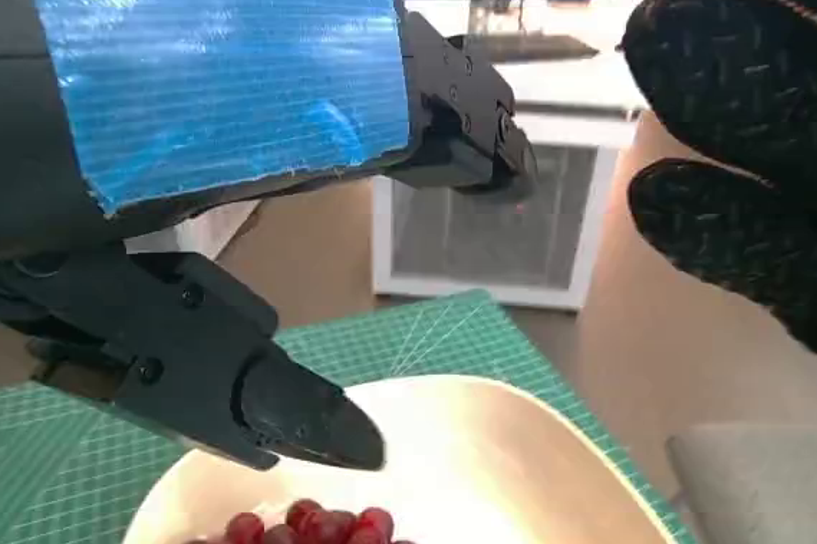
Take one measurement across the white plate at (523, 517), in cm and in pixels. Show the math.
True size ≈ 22.6 cm
Opposite edges: (151, 489), (633, 489)
Size in the image = 633 − 151 = 482 px
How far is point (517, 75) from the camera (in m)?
1.17
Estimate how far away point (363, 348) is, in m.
0.45
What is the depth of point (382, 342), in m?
0.45
